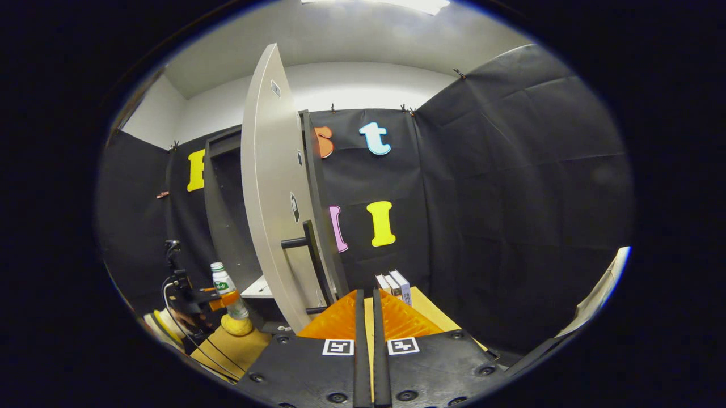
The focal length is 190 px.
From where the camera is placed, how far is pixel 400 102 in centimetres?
113.0

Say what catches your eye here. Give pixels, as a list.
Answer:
- striped sleeve (156, 326)
- table (238, 348)
- cabinet door (272, 187)

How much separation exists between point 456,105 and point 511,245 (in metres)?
0.756

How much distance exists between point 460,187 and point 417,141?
466 mm

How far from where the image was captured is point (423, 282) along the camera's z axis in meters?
0.986

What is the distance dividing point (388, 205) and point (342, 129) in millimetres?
575

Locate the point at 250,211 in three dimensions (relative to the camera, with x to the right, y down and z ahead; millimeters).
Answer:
(-88, 2, 121)

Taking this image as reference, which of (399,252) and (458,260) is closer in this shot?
(458,260)

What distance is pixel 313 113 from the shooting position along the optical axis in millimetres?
975

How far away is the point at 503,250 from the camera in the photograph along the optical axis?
555mm

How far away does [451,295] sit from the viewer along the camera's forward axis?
834mm

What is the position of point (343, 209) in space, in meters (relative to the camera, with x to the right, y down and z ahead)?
(-0.104, 0.003, 0.932)

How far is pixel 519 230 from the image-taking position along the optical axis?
19.18 inches

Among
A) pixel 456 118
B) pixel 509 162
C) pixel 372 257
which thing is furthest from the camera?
pixel 372 257

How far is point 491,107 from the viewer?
498mm

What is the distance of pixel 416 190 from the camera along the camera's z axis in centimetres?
99.6

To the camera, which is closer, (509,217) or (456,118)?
(509,217)

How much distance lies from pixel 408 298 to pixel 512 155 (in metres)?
0.693
